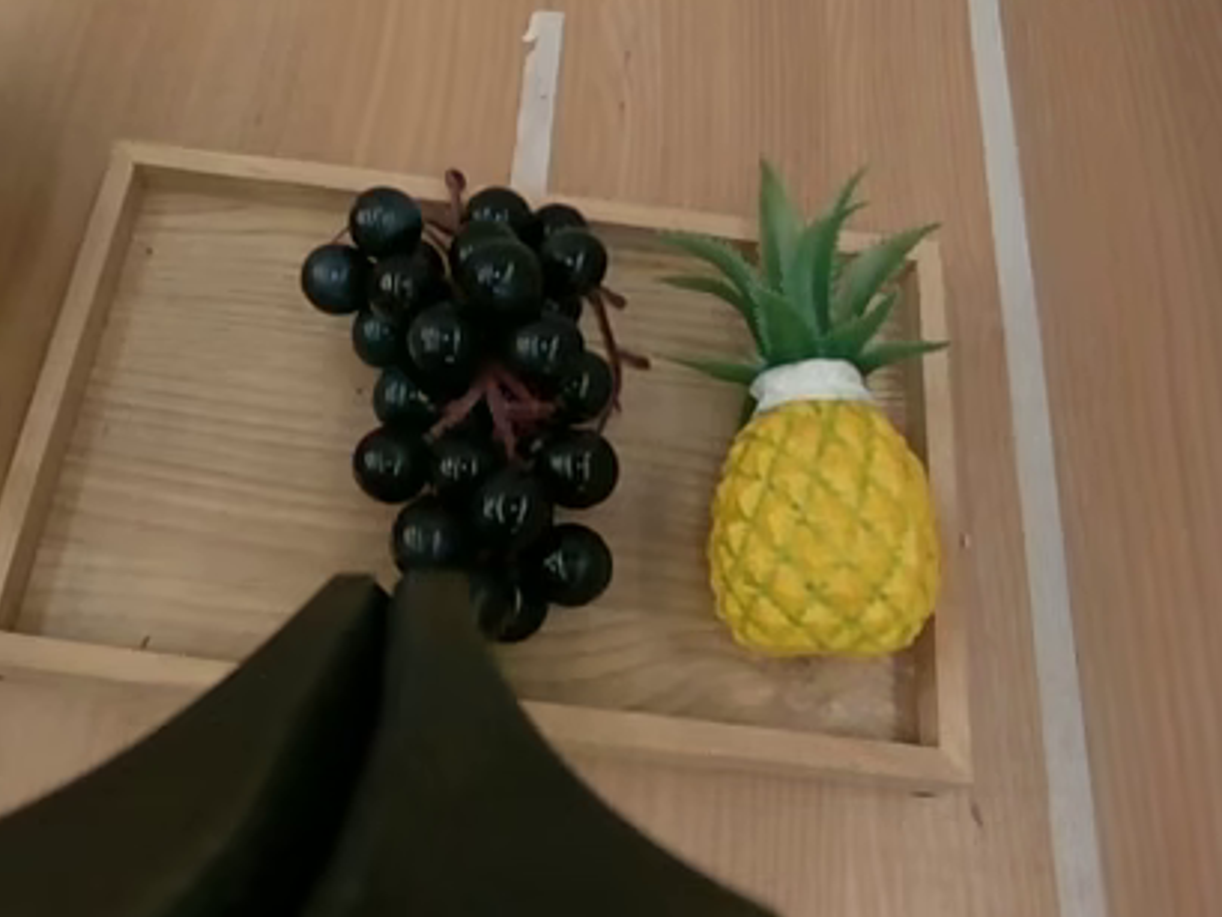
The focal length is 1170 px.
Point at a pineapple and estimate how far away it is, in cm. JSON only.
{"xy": [826, 566], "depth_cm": 27.5}
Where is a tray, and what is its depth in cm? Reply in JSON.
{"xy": [180, 500], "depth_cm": 33.1}
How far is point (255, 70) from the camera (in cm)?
40.9
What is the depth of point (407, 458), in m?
0.306
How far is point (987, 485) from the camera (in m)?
0.354
